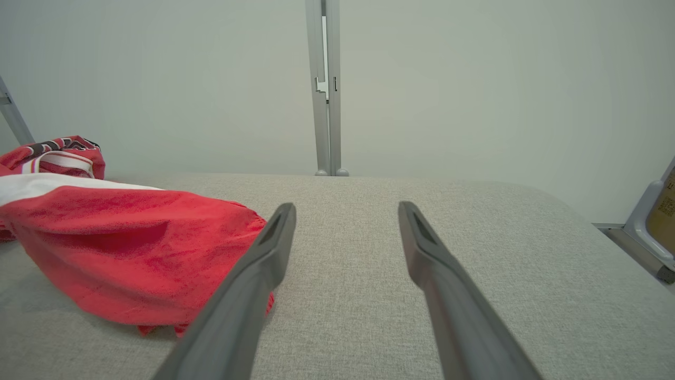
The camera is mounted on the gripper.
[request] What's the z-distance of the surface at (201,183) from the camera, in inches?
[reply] 16.0 inches
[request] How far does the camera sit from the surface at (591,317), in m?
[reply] 0.204 meters
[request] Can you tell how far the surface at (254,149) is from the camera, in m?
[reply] 0.679 meters
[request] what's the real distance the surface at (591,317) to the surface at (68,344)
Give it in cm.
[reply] 41.7 centimeters
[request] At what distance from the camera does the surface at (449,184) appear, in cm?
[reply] 39.9 centimeters
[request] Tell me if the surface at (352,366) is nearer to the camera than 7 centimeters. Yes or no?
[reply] no
